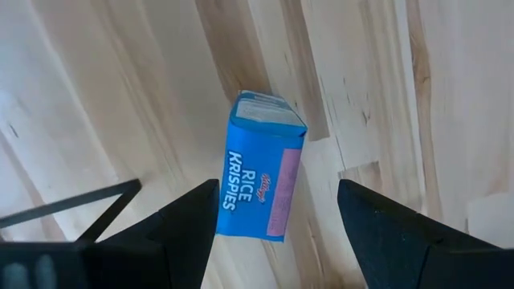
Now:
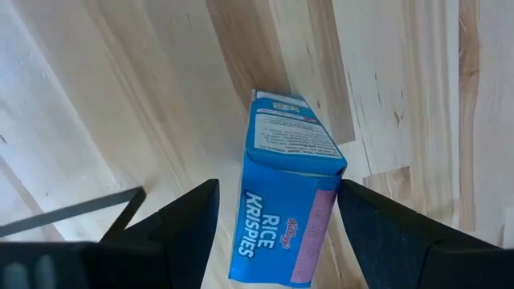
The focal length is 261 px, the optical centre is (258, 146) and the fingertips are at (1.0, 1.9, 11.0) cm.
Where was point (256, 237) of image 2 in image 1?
[237, 191]
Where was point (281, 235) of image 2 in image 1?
[257, 189]
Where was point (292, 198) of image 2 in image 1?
[266, 156]
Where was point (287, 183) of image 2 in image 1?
[260, 142]
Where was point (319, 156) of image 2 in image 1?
[287, 124]
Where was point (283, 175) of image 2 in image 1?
[258, 136]
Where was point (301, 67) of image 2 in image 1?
[280, 72]
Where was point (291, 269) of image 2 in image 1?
[267, 222]
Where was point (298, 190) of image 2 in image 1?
[270, 149]
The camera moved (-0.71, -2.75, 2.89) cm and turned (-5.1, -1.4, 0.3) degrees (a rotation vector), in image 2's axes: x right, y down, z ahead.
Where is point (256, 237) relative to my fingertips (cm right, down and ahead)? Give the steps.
In image 1: (237, 191)
Lens distortion: small
Corrected for the turn = (237, 191) rotated by (5.1, 1.4, -0.3) degrees = (244, 167)
Shift in y = 167 − 237 = -70 px
Pixels from centre = 167 − 146 = 21 px
Depth = (focal length × move down − pixels from centre × move ahead) / shift = (261 × (-2.75) − 21 × 2.89) / (-70) = (-717.75 − 60.69) / (-70) = -778.44 / (-70) = 11.1 cm
Right of the camera = (x − centre x) × depth / focal length = (256 − 258) × 11.1 / 261 = -0.1 cm
Down from the camera = (y − centre y) × depth / focal length = (237 − 146) × 11.1 / 261 = 3.9 cm
Offset = (right, down, depth) − fingertips = (-0.1, 3.9, 11.1) − (1.0, 1.9, 11.0) = (-1.1, 2.0, 0.1) cm
Between the fingers? no
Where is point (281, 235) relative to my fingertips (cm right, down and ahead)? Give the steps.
In image 1: (257, 189)
Lens distortion: small
Corrected for the turn = (257, 189) rotated by (5.1, 1.4, -0.3) degrees = (264, 165)
Shift in y = 165 − 235 = -70 px
Pixels from centre = 165 − 146 = 19 px
Depth = (focal length × move down − pixels from centre × move ahead) / shift = (261 × (-2.75) − 19 × 2.89) / (-70) = (-717.75 − 54.91) / (-70) = -772.66 / (-70) = 11.0 cm
Right of the camera = (x − centre x) × depth / focal length = (281 − 258) × 11.0 / 261 = 1.0 cm
Down from the camera = (y − centre y) × depth / focal length = (235 − 146) × 11.0 / 261 = 3.8 cm
Offset = (right, down, depth) − fingertips = (1.0, 3.8, 11.0) − (1.0, 1.9, 11.0) = (0.0, 1.9, 0.0) cm
Between the fingers? maybe
